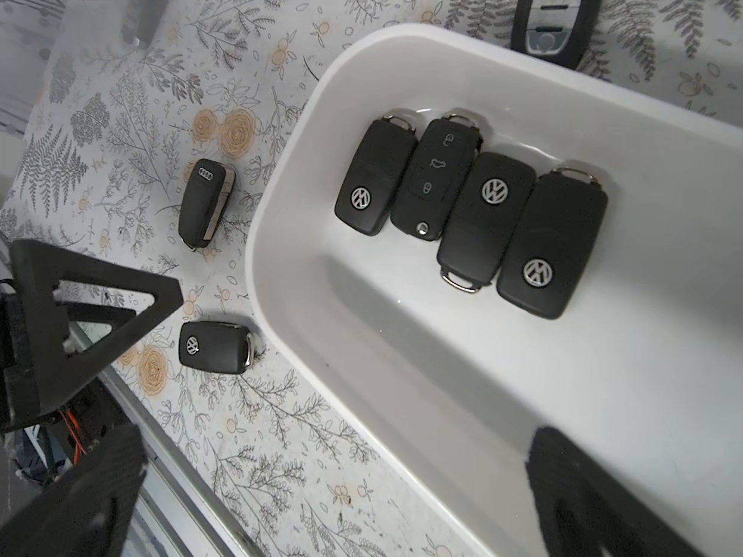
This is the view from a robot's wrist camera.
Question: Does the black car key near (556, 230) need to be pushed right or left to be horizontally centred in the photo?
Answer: left

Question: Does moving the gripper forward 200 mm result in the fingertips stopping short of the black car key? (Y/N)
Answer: N

